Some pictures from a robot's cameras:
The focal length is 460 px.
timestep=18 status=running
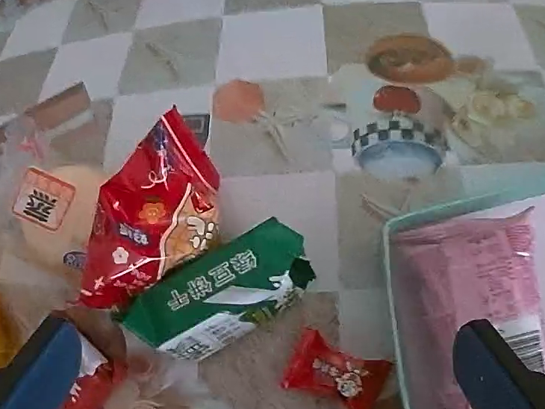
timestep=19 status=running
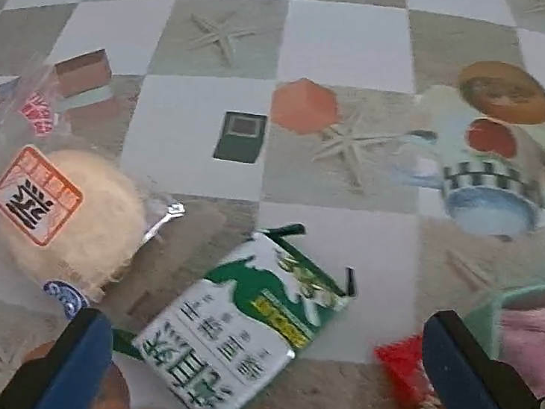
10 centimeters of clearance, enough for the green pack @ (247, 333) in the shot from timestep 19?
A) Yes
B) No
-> A
